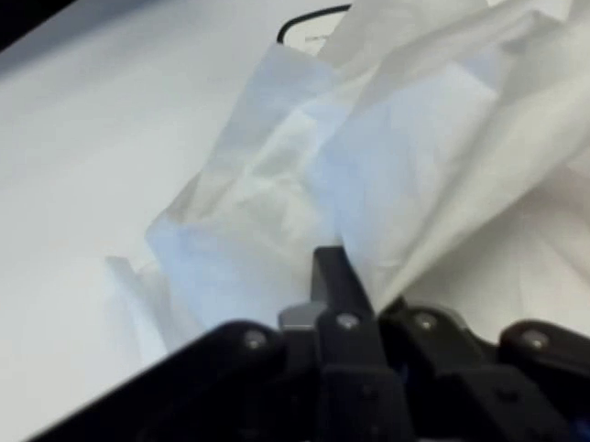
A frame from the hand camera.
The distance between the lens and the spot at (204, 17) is 25.7 cm.
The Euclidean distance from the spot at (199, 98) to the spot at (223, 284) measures 10.5 cm.
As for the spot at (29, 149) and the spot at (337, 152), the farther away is the spot at (29, 149).
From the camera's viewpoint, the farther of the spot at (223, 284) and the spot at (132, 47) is the spot at (132, 47).
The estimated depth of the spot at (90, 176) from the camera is 25.6 cm.
